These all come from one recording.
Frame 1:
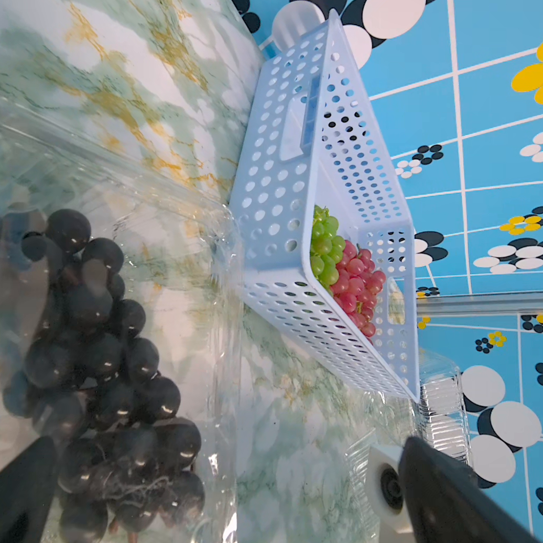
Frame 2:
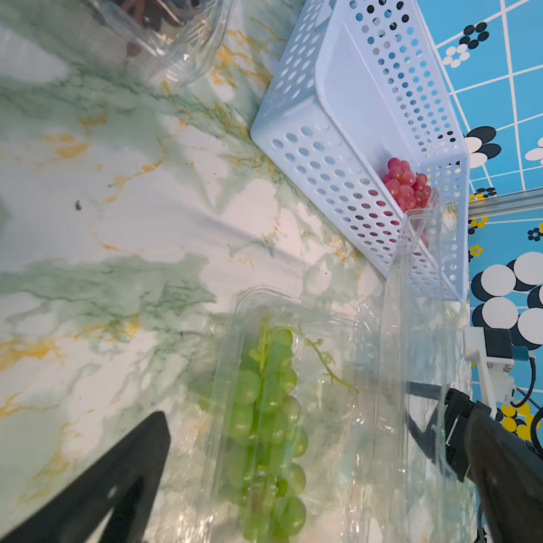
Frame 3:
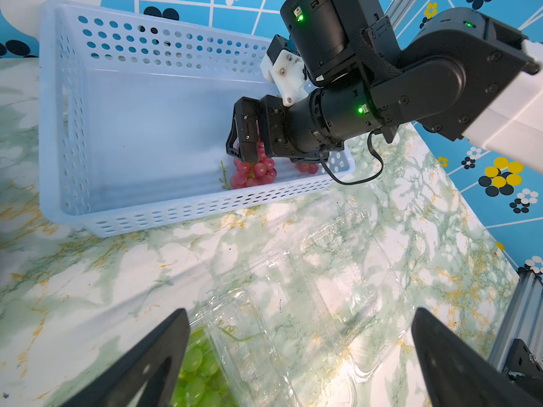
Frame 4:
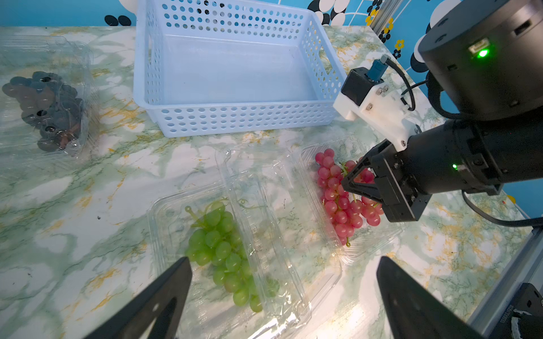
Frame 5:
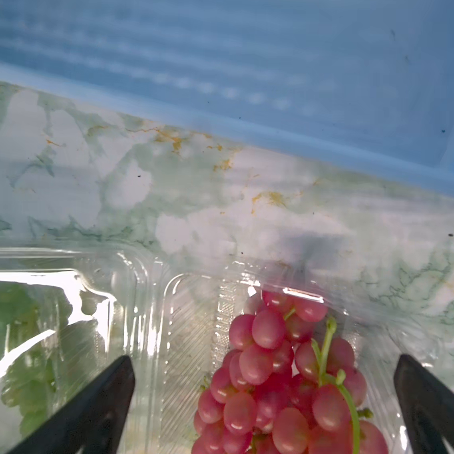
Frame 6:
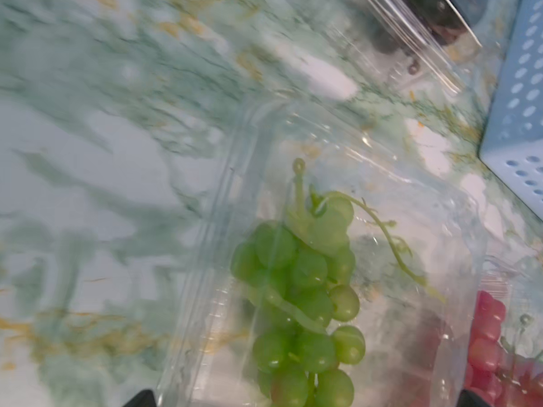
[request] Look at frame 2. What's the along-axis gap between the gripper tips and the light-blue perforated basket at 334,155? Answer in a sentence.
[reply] I'd say 0.174m.
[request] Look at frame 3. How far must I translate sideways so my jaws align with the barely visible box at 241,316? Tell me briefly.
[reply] Maybe 0.066m left.
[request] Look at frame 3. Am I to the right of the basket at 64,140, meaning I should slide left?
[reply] Yes
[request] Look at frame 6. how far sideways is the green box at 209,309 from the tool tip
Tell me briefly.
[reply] Maybe 0.048m left.
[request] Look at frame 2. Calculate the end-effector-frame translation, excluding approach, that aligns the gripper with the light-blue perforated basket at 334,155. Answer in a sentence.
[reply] It needs 0.017m right and 0.048m up.
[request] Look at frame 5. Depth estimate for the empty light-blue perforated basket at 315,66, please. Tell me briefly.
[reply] Close to 0.155m.
